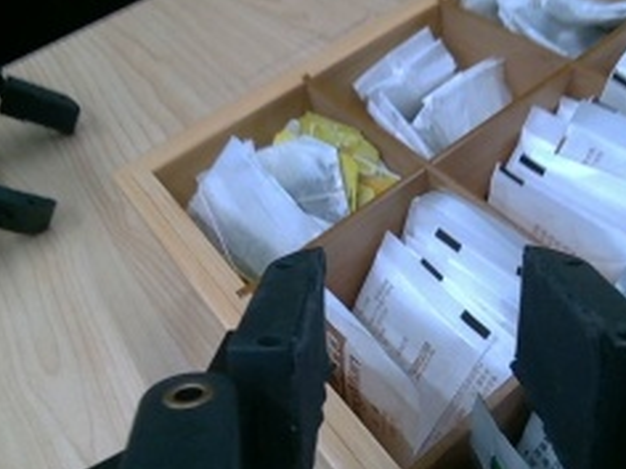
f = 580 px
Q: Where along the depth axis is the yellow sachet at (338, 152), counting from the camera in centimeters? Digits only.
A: 20.1
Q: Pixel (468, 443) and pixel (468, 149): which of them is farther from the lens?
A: pixel (468, 149)
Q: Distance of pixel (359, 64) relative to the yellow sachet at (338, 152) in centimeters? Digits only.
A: 5.1
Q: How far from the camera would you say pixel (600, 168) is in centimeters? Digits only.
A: 17.3
